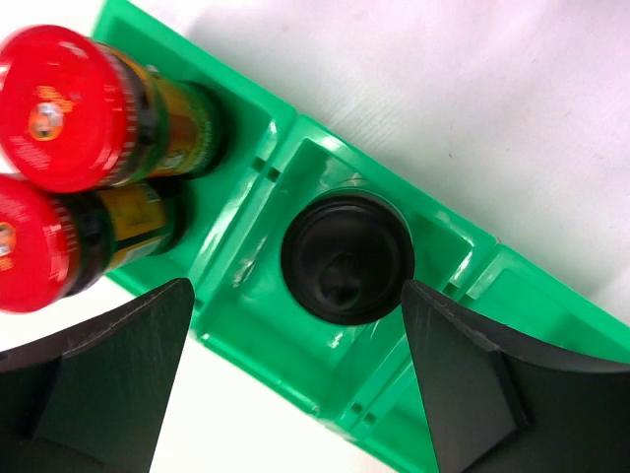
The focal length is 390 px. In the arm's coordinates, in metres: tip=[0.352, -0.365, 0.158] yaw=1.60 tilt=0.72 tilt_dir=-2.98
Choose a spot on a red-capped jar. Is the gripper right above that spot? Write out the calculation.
Red-capped jar: pixel (93, 120)
Where the gripper would land: (305, 271)
Offset right in the image ≈ -0.081 m
Offset up in the image ≈ 0.063 m
Image right, in the arm's axes = (cos(yaw), sin(yaw)) = (cos(1.60), sin(1.60)) = (-0.029, 1.000)
Image up, in the arm's axes = (-sin(yaw), cos(yaw)) = (-1.000, -0.029)
Move = offset right × image right + offset up × image up = -0.081 × (-0.029, 1.000) + 0.063 × (-1.000, -0.029) = (-0.061, -0.083) m
Goal = tip + move = (0.352, -0.365) + (-0.061, -0.083) = (0.291, -0.448) m
Length of the move = √((-0.061)² + (-0.083)²) = 0.103 m
Lined up (within 0.02 m)? 0.103 ≥ 0.02, so no
